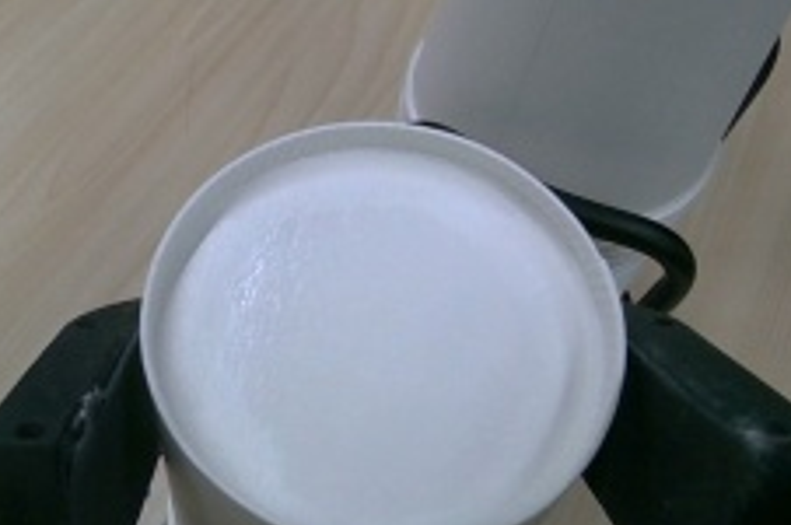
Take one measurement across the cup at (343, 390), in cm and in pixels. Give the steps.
Physical size ≈ 4.9 cm
Edges: (155, 259), (534, 523)
Size in pixels = √((534 − 155)² + (523 − 259)²) = 462 px
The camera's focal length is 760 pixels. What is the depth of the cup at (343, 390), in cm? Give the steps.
Depth = focal length × physical size ÷ size in pixels = 760 × 4.9 ÷ 462 = 8.1 cm
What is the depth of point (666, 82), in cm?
13.3
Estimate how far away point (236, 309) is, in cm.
8.6
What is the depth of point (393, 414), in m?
0.081
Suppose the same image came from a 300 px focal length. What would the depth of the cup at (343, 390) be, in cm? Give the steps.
Depth = focal length × physical size ÷ size in pixels = 300 × 4.9 ÷ 462 = 3.2 cm
